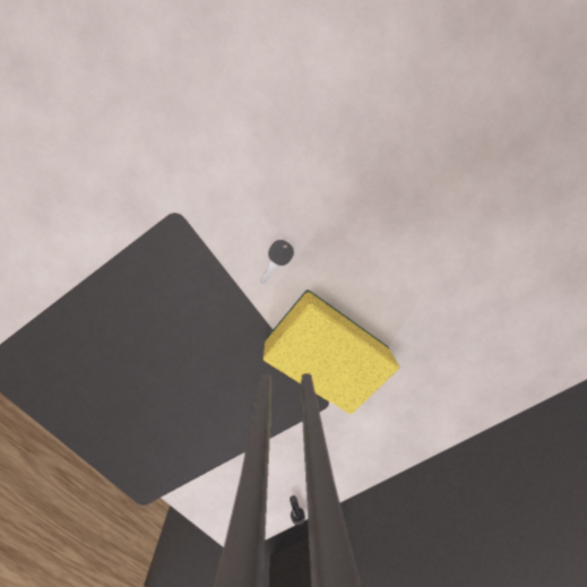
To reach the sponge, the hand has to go right.
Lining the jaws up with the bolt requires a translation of fifteen millimetres to the right and three hundred twenty-three millimetres down.
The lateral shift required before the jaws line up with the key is seven millimetres to the left.
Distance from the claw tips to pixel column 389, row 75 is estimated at two hundred fifty millimetres.
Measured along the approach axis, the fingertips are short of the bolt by one hundred fifty-seven millimetres.
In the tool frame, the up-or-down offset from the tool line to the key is three millimetres up.
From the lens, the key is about three hundred five millimetres away.
